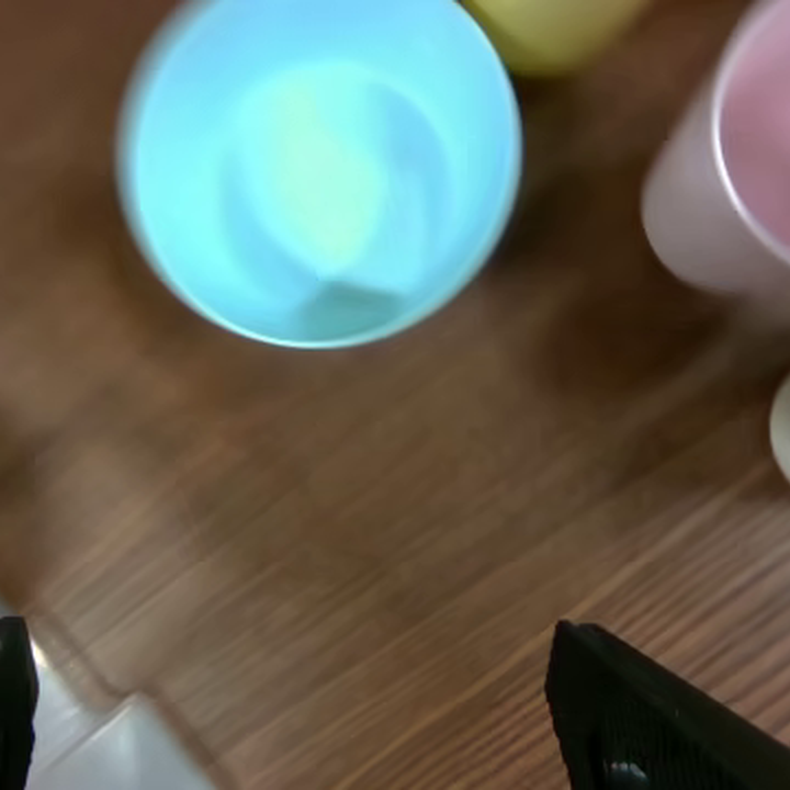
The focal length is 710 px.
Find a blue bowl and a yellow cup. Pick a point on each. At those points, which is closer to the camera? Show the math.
Blue bowl: pixel (323, 123), depth ≈ 26.0 cm
Yellow cup: pixel (547, 34), depth ≈ 23.0 cm
Comparison: 23.0 < 26.0
Closer: yellow cup
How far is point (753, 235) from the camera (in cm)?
16.7
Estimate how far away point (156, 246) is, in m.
0.222
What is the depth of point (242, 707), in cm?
26.6
